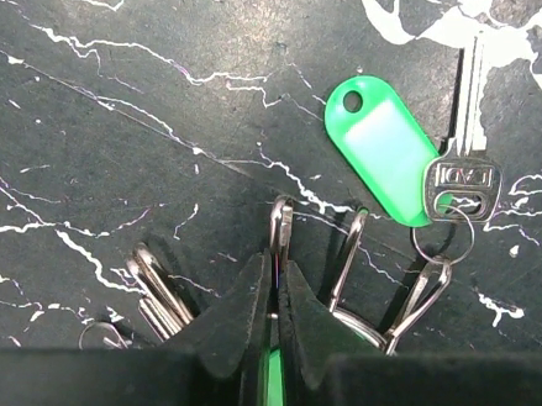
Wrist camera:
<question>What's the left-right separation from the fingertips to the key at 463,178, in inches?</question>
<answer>Right by 2.2in.</answer>
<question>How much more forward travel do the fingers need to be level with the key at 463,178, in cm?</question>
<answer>1.6cm.</answer>
